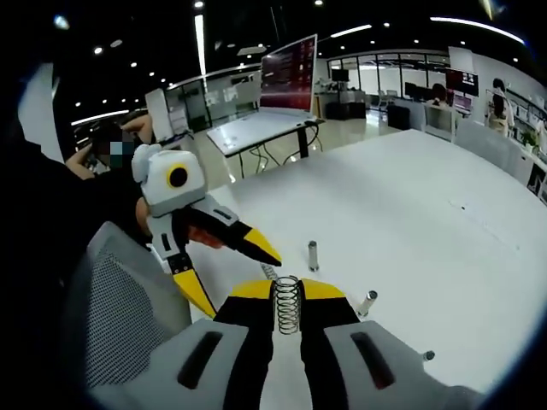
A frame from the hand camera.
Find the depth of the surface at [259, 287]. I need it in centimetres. about 9.5 centimetres
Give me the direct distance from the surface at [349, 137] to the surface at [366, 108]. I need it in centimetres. about 240.0 centimetres
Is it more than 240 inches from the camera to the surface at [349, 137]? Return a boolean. false
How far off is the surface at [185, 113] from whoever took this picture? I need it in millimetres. about 4552 millimetres
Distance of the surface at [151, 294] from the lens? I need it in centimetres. about 20.7 centimetres
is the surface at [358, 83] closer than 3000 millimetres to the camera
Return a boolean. false
